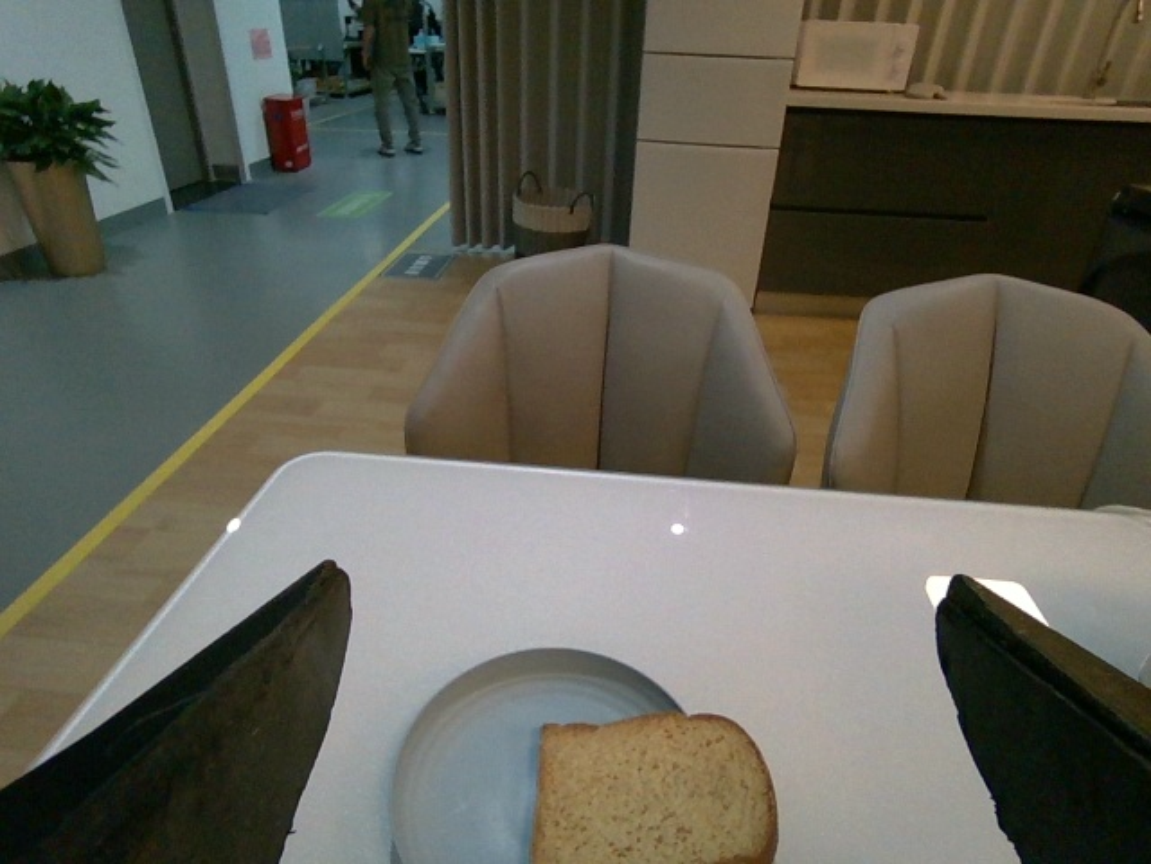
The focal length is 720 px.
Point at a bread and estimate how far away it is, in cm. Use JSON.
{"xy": [653, 787], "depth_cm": 40.7}
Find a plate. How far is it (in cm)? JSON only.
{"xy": [464, 769], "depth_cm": 45.1}
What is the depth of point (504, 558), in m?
0.666
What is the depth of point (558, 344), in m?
0.906
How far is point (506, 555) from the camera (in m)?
0.672
